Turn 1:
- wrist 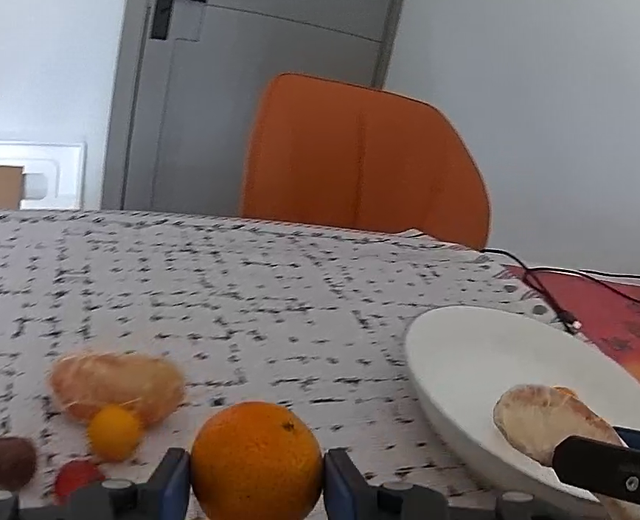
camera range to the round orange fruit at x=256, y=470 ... 12.9 centimeters
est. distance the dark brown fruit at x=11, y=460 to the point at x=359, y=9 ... 181.8 centimeters
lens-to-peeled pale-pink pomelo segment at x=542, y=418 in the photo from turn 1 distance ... 19.9 centimeters
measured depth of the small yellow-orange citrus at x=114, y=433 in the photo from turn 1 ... 22.2 centimeters
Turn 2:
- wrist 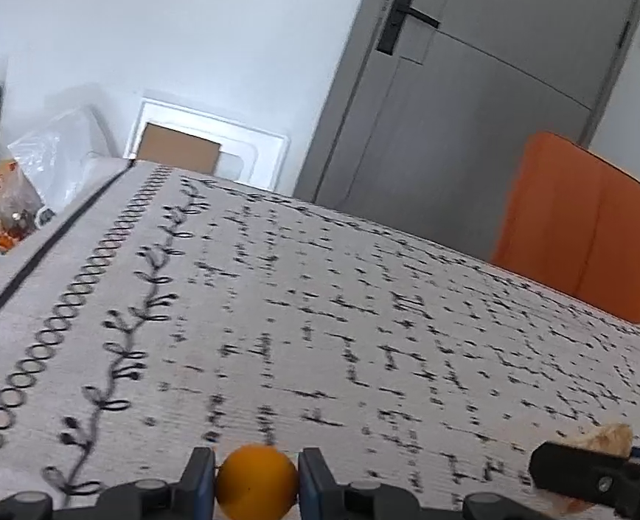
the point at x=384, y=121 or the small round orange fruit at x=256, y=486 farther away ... the point at x=384, y=121
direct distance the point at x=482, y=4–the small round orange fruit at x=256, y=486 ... 171.9 centimeters
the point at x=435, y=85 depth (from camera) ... 162.0 centimeters
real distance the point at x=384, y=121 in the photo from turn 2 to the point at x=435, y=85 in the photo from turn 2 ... 19.8 centimeters
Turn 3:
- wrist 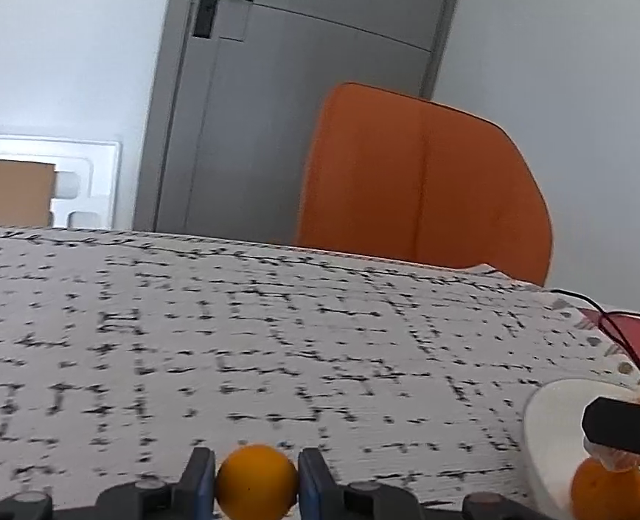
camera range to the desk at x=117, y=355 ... 28.7 centimeters
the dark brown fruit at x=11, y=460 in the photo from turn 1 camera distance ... 18.9 centimeters
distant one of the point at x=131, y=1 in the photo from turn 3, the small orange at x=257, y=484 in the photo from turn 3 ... the point at x=131, y=1 in the photo from turn 3
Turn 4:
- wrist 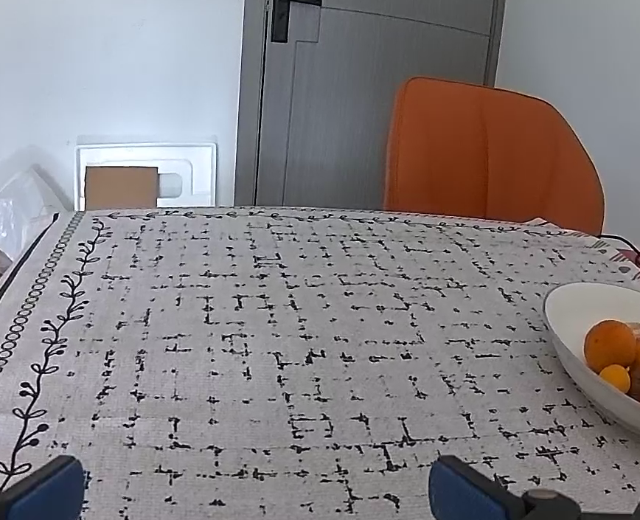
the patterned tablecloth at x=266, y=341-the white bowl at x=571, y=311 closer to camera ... the patterned tablecloth
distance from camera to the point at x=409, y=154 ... 83.7 centimeters
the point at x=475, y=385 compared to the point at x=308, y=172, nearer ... the point at x=475, y=385
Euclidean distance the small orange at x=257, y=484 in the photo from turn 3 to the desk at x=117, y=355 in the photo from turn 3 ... 19.2 centimeters
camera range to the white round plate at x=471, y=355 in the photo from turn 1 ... 37.3 centimeters
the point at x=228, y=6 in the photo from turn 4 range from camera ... 159.7 centimeters
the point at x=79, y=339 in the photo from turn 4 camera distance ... 34.3 centimeters
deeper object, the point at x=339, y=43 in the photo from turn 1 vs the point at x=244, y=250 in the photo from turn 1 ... the point at x=339, y=43 in the photo from turn 1
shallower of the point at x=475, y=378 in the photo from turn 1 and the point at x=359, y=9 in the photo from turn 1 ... the point at x=475, y=378 in the photo from turn 1
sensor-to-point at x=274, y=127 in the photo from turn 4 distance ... 177.6 centimeters
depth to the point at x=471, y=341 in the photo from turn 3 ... 41.8 centimeters
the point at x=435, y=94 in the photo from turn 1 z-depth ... 159.1 centimeters
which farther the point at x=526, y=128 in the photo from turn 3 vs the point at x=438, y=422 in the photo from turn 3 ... the point at x=526, y=128 in the photo from turn 3
